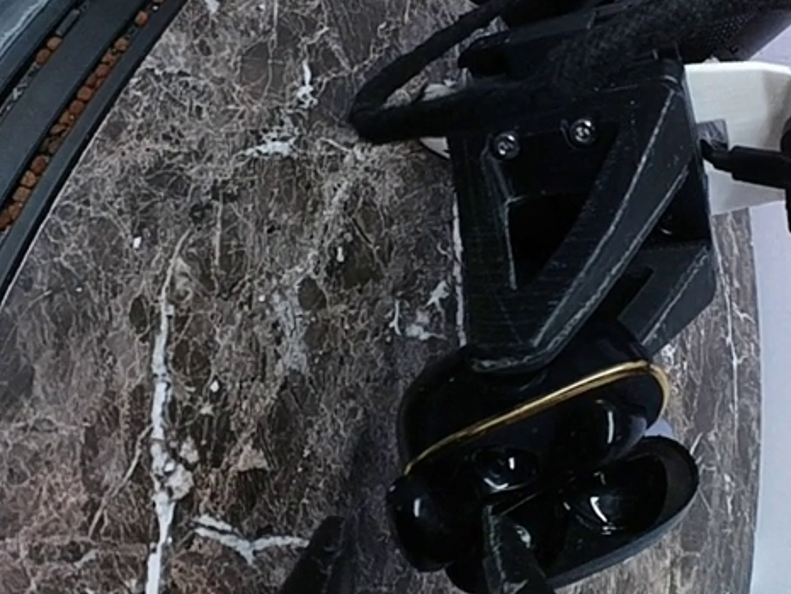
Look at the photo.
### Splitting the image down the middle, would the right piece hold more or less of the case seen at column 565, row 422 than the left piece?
more

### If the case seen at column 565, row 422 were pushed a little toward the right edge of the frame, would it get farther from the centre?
yes

